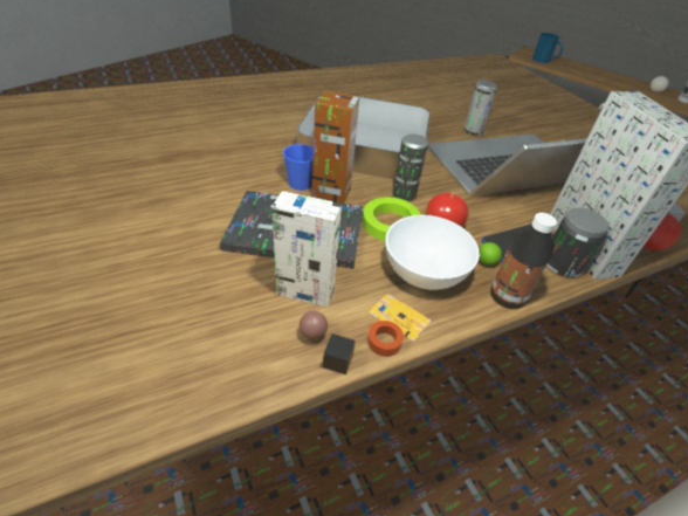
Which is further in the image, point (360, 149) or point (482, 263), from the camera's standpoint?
point (360, 149)

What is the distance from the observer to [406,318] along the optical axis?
689 millimetres

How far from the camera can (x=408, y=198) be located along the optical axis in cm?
91.2

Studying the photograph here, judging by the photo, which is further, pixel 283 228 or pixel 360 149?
pixel 360 149

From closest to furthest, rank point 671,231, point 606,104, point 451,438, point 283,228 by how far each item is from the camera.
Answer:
point 283,228 → point 606,104 → point 671,231 → point 451,438

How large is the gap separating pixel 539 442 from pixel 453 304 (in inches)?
41.54

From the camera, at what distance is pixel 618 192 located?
2.357 ft

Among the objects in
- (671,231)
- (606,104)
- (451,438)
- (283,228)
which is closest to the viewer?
(283,228)

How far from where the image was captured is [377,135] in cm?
112.3

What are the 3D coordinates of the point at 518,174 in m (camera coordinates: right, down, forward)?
(0.360, -0.171, 0.882)

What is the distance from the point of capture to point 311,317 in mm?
625

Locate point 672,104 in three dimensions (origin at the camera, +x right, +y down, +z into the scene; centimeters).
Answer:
(119.3, -55.8, 154.4)

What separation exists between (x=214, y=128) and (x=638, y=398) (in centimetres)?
176.0

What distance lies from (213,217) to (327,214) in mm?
346

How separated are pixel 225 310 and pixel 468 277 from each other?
41.9 centimetres

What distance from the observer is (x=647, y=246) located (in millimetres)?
843

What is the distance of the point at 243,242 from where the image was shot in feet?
2.509

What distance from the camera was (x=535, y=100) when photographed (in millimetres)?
1384

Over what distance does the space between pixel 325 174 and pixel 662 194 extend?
0.570 meters

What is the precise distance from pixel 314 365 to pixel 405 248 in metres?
0.287

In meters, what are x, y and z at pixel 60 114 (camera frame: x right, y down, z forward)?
(-0.701, -0.356, 1.084)

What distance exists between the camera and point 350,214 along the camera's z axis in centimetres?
84.5
